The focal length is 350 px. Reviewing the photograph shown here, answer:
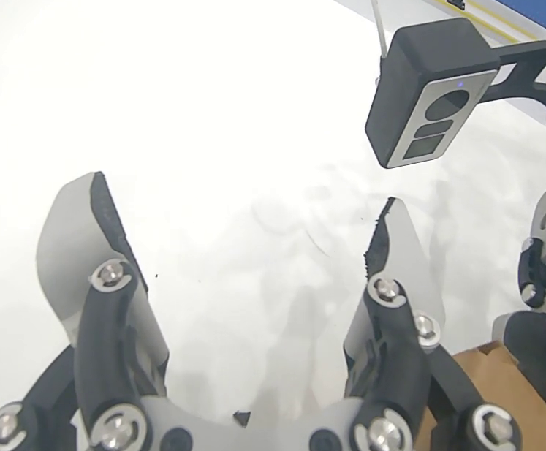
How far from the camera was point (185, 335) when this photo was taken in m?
0.170

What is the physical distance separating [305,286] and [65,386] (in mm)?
145

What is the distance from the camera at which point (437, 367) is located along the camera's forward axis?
0.086 m

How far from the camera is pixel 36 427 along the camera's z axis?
0.067 meters

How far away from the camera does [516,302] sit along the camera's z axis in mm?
263

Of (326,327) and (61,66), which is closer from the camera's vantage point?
(326,327)

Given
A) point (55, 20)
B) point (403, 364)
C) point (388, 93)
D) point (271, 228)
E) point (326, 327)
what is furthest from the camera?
point (55, 20)

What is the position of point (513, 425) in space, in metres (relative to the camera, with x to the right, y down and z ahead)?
(0.048, 0.040, 0.072)

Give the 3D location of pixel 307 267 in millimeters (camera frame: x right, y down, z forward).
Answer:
(20, 25, 214)

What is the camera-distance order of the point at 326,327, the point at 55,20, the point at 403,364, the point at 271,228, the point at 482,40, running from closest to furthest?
the point at 403,364 → the point at 482,40 → the point at 326,327 → the point at 271,228 → the point at 55,20

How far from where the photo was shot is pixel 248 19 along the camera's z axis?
33.2 centimetres

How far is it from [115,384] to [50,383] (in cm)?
2.8

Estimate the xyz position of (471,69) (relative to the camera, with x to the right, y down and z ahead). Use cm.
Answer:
(7.3, -5.7, 12.5)

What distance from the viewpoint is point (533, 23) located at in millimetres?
2378

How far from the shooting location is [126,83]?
237 millimetres

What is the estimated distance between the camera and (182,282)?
0.183 metres

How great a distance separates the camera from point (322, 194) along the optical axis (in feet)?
0.814

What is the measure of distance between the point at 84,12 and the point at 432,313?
0.321 metres

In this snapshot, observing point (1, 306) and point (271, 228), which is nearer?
point (1, 306)

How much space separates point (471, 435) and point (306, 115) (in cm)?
25.3

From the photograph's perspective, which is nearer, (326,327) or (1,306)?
(1,306)

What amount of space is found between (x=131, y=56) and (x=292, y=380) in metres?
0.248

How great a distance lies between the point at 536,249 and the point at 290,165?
5.92 inches
